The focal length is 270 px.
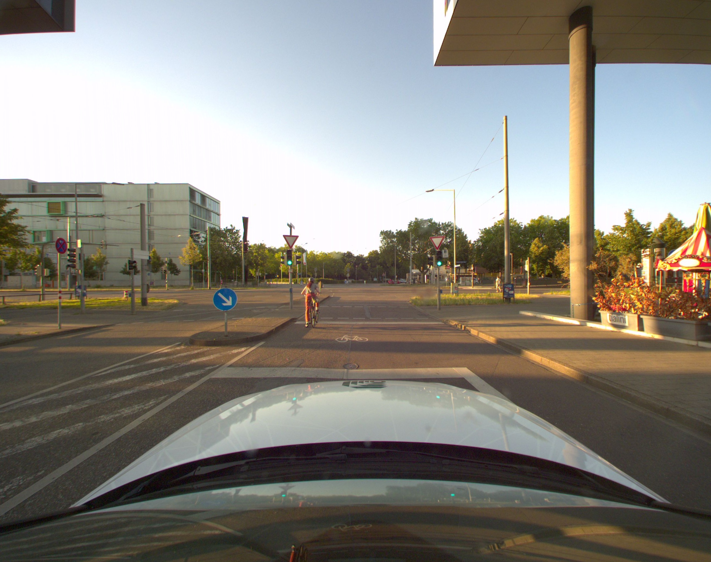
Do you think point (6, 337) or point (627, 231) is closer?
point (6, 337)

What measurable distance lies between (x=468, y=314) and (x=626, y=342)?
5.88 m

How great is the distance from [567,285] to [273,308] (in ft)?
45.8

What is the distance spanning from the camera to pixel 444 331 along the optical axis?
822 centimetres

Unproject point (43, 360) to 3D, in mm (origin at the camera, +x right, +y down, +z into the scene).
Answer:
(-6824, 1724, 5719)

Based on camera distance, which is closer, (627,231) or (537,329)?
(537,329)

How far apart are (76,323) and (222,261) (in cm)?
5271

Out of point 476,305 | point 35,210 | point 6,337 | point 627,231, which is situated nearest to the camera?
point 6,337

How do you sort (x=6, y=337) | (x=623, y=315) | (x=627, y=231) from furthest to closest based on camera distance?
1. (x=627, y=231)
2. (x=6, y=337)
3. (x=623, y=315)

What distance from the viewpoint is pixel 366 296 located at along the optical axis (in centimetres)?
2415

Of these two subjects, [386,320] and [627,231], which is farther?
[627,231]

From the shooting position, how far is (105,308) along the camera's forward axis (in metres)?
16.3

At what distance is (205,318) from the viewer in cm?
1198

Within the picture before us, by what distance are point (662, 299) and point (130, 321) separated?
1859cm

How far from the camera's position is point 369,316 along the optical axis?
11688 mm

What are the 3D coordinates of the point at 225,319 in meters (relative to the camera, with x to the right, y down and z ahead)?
(-5.65, 1.66, 11.09)

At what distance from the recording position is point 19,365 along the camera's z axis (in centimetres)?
541

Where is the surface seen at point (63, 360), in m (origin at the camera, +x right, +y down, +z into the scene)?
(-6.35, 1.71, 5.69)

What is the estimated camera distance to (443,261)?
64842 millimetres

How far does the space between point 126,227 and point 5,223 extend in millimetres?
55161

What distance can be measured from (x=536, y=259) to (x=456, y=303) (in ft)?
132

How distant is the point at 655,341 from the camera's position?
594 centimetres

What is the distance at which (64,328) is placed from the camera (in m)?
9.68
